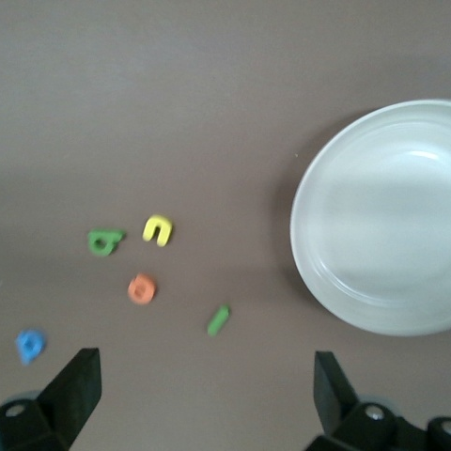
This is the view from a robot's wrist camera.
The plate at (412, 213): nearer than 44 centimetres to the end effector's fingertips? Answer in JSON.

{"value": true}

